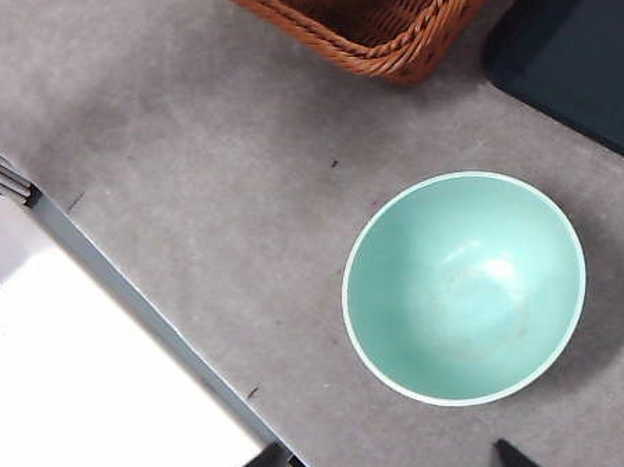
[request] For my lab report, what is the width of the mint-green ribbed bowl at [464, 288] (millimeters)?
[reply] 121 millimeters
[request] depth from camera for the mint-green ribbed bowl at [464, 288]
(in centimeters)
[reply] 36.1 centimeters
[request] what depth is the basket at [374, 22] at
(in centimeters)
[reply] 43.4 centimeters
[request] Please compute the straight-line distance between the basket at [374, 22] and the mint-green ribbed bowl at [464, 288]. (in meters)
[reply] 0.206 meters
